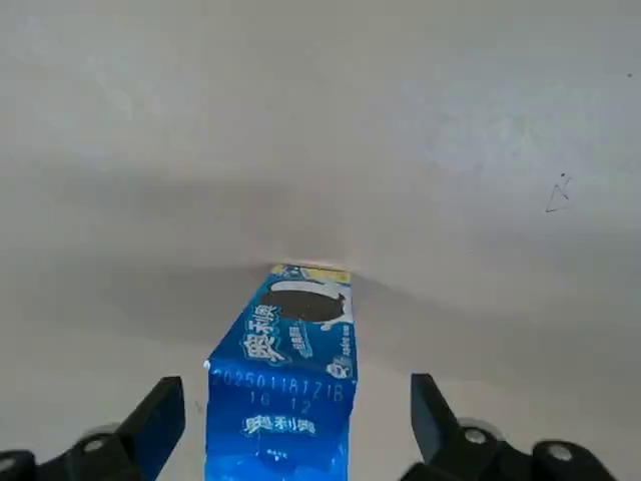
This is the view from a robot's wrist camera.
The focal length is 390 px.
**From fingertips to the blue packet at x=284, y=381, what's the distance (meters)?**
0.007 m

